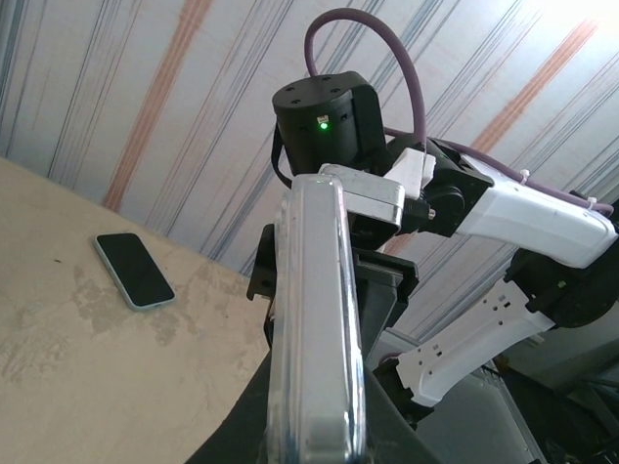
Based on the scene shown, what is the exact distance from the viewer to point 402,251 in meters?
0.785

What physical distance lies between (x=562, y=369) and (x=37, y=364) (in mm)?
3573

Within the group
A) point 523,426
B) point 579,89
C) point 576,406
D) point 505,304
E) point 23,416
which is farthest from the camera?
point 576,406

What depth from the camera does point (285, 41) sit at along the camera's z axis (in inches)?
23.48

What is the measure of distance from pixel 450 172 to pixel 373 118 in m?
0.074

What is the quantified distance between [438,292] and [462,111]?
39.1 centimetres

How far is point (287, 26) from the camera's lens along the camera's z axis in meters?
0.586

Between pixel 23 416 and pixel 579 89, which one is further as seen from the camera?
pixel 579 89

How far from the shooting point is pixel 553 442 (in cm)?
256.0

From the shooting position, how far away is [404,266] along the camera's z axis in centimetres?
23.8

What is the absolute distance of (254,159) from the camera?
0.693 metres

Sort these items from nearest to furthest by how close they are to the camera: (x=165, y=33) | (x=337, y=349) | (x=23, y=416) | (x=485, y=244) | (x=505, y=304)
(x=337, y=349)
(x=23, y=416)
(x=505, y=304)
(x=165, y=33)
(x=485, y=244)

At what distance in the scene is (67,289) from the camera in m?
0.502

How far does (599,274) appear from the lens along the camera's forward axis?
38.5 centimetres

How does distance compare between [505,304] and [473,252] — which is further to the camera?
[473,252]

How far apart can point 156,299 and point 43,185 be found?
0.281 metres

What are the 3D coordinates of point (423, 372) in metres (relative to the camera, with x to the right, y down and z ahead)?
(0.151, 0.185, 0.502)

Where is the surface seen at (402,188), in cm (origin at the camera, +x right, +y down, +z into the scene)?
(4.5, -2.1, 18.4)

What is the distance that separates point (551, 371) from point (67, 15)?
142.88 inches

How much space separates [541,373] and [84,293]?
136.17 inches

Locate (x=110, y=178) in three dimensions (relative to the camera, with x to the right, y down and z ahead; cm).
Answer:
(-37.3, -10.0, 70.3)

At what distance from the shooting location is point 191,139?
671mm

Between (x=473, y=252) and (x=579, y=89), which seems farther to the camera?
(x=473, y=252)
